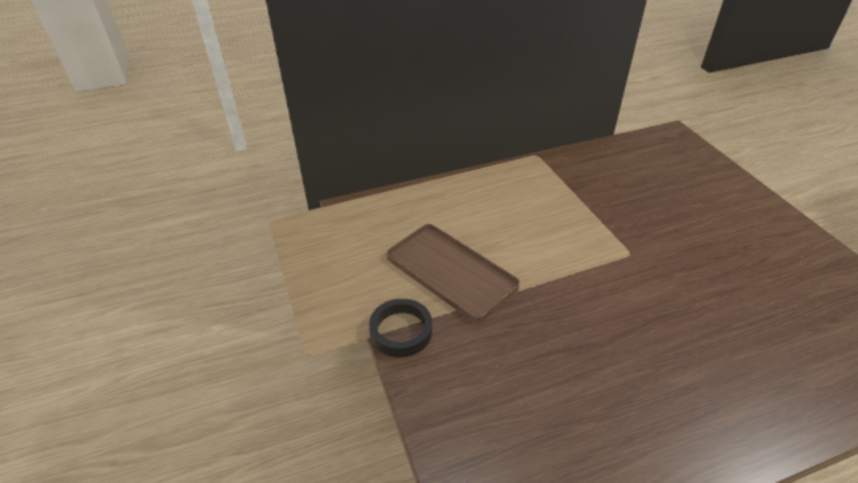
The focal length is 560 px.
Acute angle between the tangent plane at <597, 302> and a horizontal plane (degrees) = 0
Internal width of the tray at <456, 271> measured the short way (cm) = 11.2
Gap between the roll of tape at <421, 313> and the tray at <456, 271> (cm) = 4.4
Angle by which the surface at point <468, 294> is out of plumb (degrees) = 90
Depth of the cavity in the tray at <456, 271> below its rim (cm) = 1.2
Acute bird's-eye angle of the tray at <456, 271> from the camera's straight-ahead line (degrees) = 45
